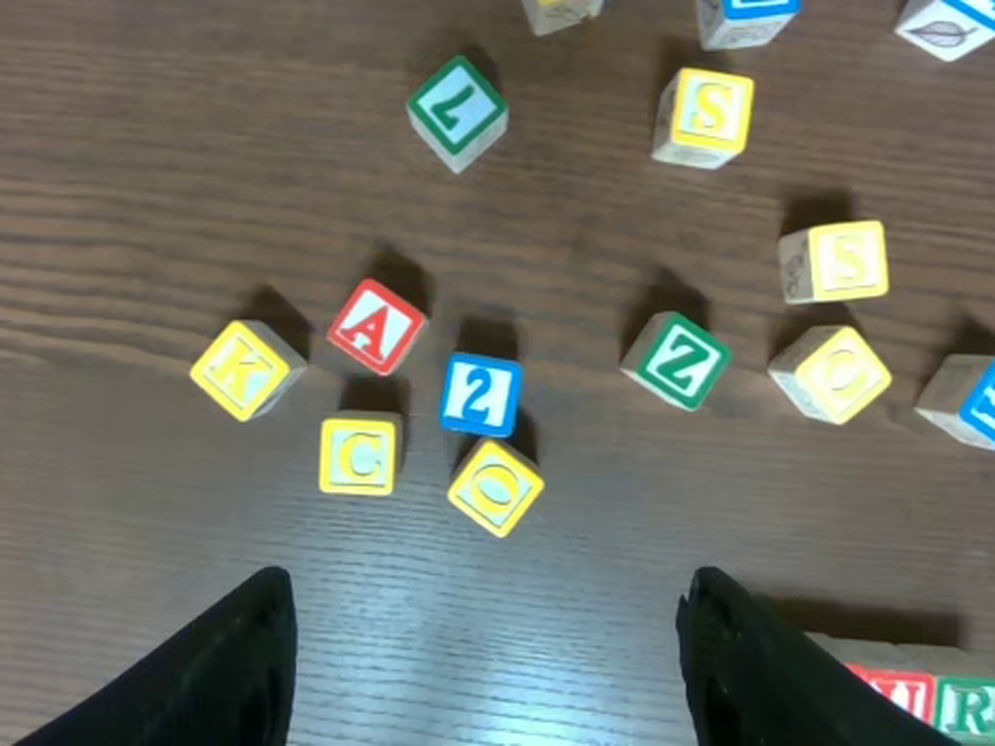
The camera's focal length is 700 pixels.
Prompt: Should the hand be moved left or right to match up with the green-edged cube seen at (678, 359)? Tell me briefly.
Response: That's right.

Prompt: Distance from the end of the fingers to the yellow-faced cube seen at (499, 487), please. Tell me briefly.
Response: Close to 18.5 cm.

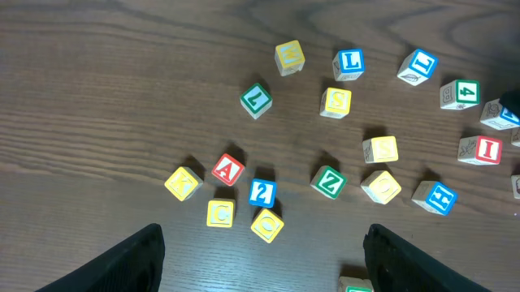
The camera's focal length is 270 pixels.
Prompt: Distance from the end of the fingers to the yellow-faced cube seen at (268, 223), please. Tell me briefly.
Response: Close to 22.1 cm.

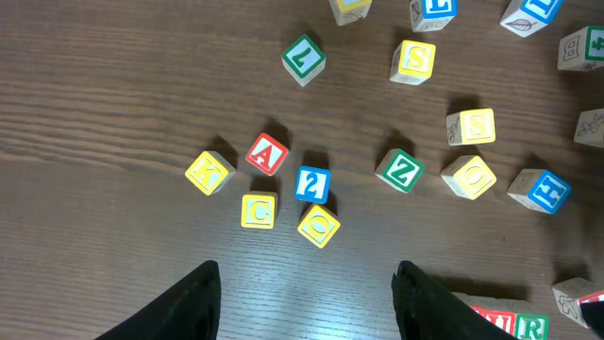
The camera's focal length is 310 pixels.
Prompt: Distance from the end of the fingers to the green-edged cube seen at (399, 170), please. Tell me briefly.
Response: Close to 20.3 cm.

